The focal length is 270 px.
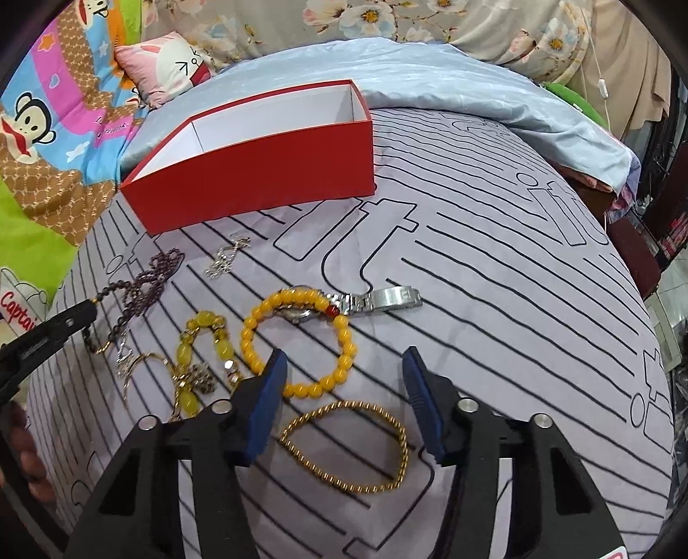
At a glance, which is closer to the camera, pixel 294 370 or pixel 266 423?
pixel 266 423

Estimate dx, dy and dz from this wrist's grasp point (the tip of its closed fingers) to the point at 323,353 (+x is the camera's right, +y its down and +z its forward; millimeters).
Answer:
(-13, -2, 13)

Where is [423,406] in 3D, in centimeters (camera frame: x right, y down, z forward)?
(2.8, 4.2, 8.6)

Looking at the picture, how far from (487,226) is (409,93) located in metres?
0.283

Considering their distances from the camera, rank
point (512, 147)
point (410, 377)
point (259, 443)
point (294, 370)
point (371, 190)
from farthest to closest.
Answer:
point (512, 147), point (371, 190), point (294, 370), point (410, 377), point (259, 443)

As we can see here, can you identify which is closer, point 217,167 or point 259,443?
point 259,443

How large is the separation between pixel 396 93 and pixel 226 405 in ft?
1.398

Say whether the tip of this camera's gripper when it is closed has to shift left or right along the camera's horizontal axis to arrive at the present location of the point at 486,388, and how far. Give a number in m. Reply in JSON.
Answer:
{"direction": "right", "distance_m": 0.073}

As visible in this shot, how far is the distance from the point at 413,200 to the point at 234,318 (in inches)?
6.35

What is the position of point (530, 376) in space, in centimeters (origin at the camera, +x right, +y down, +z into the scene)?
(10.4, 4.9, 11.7)

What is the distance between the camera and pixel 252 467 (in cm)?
10.8

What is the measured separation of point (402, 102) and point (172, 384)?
0.435 m

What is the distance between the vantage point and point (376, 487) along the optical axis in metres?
0.098

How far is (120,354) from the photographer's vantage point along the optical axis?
147 mm

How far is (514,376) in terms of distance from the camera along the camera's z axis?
0.393ft

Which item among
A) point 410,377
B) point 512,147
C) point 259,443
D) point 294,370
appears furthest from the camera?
point 512,147

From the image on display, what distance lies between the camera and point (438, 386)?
0.285 feet

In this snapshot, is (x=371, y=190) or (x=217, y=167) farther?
(x=371, y=190)

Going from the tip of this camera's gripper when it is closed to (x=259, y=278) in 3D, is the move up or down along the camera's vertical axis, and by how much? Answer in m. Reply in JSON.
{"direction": "up", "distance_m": 0.044}

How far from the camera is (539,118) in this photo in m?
0.300

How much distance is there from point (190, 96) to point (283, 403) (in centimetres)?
85.3

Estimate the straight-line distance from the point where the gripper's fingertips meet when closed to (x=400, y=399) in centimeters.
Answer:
3.3

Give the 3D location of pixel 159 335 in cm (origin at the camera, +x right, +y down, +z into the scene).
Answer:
(-13.3, 3.3, 15.5)

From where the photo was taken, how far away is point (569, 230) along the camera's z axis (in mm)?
171

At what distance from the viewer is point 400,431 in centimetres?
11.2

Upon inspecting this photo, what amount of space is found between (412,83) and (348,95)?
0.167 metres

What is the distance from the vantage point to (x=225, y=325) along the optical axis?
6.12 inches
